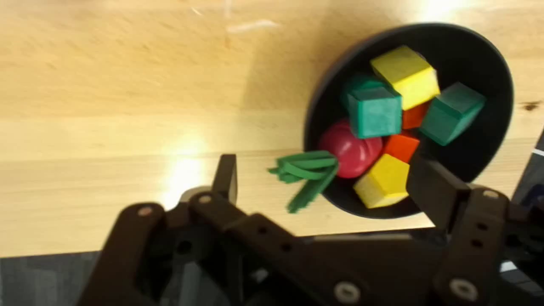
The camera sees the green block seen at (x=376, y=112) at a depth of 24.0 cm.
The picture puts the yellow five-sided block seen at (x=384, y=180) at a depth of 27.3 cm.
The small dark-red toy fruit seen at (x=350, y=148) appears at a camera distance of 26.8 cm.
The width across the green block seen at (x=376, y=112) works out to 3.9 cm.
